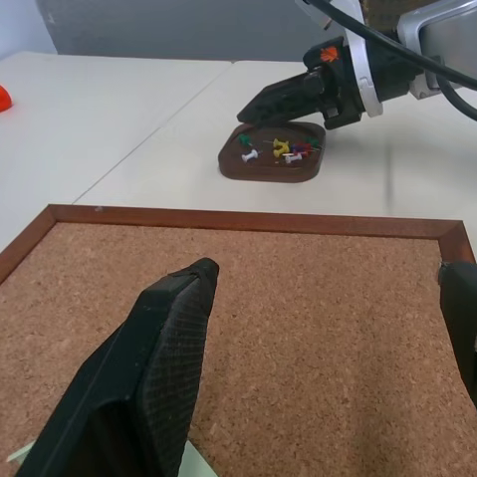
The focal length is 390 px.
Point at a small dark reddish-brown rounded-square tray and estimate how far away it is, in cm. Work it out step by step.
Position in the image: (276, 164)
Opposite edges: (221, 149), (323, 154)
Size in pixels = sqrt((323 - 221)**2 + (154 - 149)**2) = 102 px
Real size ~ 8.9 cm
Distance = focal length * real size / size in pixels = 390 * 8.9 / 102 = 34.0 cm
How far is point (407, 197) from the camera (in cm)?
29.3
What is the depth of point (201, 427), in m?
0.161
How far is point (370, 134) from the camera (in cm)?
37.4
